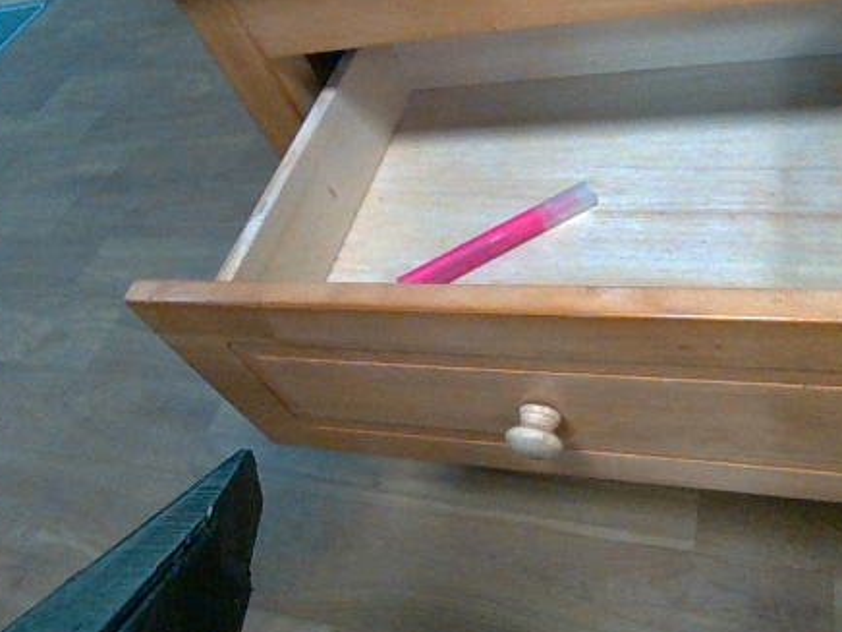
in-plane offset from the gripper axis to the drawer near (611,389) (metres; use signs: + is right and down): [0.037, 0.118]
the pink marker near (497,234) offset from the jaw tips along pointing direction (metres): 0.336
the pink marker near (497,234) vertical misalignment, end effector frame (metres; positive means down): 0.124
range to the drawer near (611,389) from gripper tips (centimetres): 21.5
